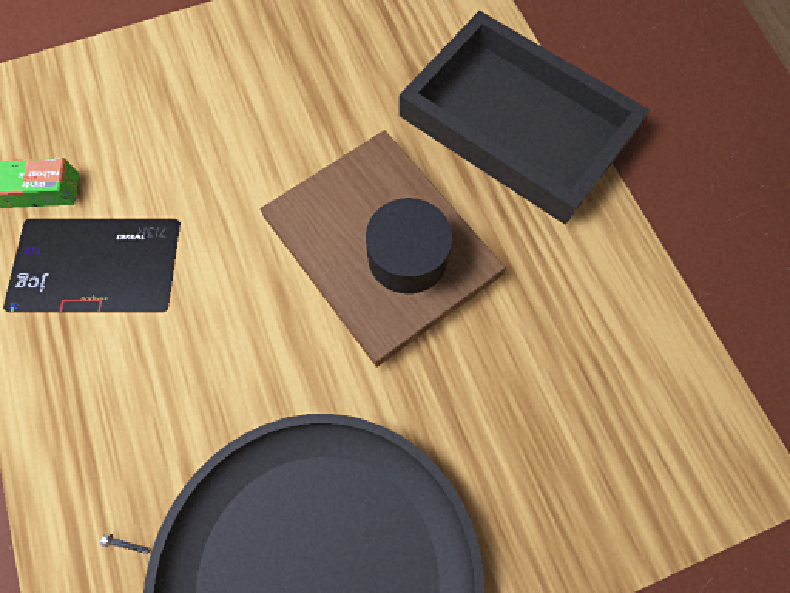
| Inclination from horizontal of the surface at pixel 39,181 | 1 deg |
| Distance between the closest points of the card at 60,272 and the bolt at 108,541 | 10.6 centimeters |
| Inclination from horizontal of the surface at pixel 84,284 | 0 deg |
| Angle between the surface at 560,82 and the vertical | 2 deg |
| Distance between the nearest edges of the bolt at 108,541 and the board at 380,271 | 13.1 centimeters |
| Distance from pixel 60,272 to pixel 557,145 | 28.2 centimeters |
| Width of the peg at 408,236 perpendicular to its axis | 4.2 centimeters |
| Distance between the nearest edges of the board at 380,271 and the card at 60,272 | 4.6 centimeters |
